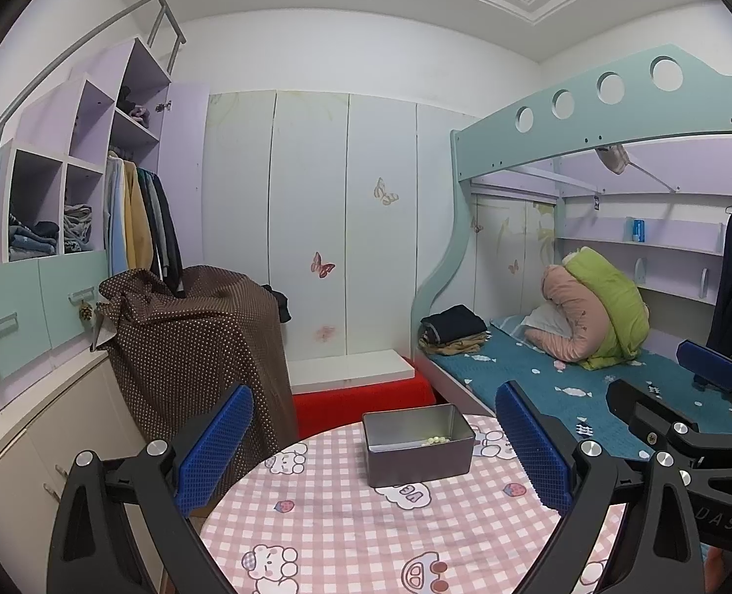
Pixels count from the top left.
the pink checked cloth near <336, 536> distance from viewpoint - 0.27 meters
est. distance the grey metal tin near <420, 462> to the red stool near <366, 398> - 1.05 meters
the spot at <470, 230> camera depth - 1.74 meters
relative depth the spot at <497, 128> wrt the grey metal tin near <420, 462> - 0.84 meters
